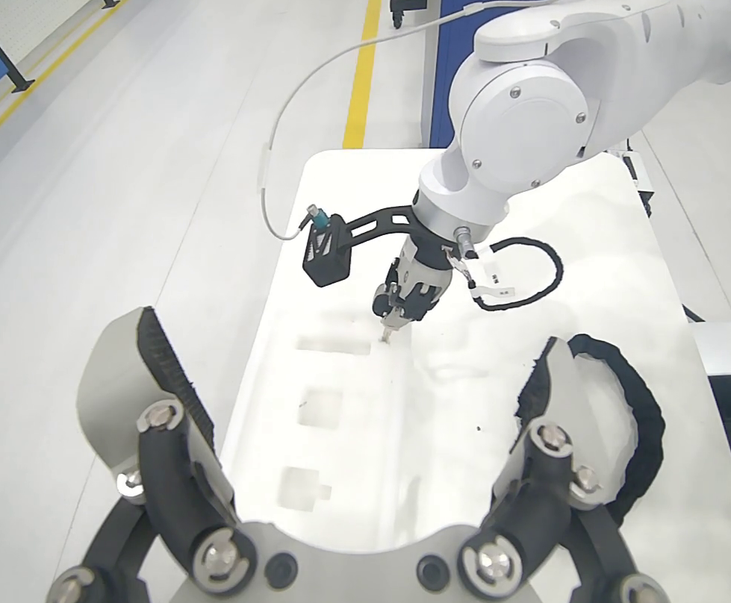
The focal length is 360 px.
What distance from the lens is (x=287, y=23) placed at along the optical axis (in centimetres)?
256.8

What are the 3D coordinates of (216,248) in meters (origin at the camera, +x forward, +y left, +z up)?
(1.437, 0.602, 0.212)

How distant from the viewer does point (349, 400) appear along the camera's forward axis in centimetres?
42.1

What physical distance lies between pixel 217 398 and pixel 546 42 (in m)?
1.138

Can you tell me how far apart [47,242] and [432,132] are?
5.696 ft

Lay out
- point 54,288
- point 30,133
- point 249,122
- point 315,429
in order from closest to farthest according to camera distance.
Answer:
point 315,429
point 54,288
point 249,122
point 30,133

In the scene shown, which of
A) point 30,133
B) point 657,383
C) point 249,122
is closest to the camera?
point 657,383

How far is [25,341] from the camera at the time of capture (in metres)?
1.267

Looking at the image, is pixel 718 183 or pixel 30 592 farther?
pixel 718 183

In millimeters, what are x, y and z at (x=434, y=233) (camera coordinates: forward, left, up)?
(303, -57, 56)

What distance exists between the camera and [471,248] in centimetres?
27.6

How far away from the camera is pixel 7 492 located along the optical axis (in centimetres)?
96.6

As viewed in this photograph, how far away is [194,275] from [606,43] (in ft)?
4.640

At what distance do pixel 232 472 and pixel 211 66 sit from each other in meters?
2.726

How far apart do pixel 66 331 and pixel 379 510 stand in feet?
4.823

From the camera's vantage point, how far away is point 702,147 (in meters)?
1.587

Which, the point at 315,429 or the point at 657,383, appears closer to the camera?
the point at 315,429

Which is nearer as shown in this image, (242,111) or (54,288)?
(54,288)

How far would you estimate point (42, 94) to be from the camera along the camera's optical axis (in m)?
2.404

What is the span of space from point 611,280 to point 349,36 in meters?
2.551

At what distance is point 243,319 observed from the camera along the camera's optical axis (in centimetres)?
123.9

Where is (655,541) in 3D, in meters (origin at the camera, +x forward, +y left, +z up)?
(0.340, -0.302, -0.248)

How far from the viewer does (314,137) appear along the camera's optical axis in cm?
179.2
